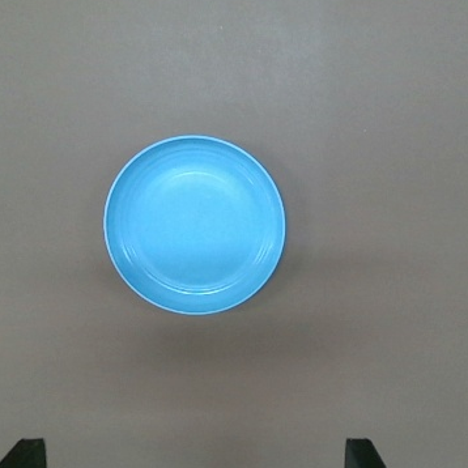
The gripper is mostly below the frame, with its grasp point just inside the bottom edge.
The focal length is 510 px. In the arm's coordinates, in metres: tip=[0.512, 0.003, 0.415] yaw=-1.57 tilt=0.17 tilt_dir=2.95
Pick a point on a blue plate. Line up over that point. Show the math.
Blue plate: pixel (194, 222)
Where the gripper would land: (231, 221)
Error right in the picture ≈ -0.041 m
Error up in the picture ≈ -0.001 m
Picture right, in the arm's axes = (cos(yaw), sin(yaw)) = (cos(-1.57), sin(-1.57)) = (0.001, -1.000)
Picture up, in the arm's axes = (-sin(yaw), cos(yaw)) = (1.000, 0.001)
Move = error right · picture right + error up · picture up = -0.041 · (0.001, -1.000) + (-0.001) · (1.000, 0.001) = (-0.001, 0.041) m
Target = tip + move = (0.512, 0.003) + (-0.001, 0.041) = (0.511, 0.044) m
Length of the move = √((-0.001)² + 0.041²) = 0.041 m
Lined up to begin with (within 0.02 m)? 0.041 ≥ 0.02, so no
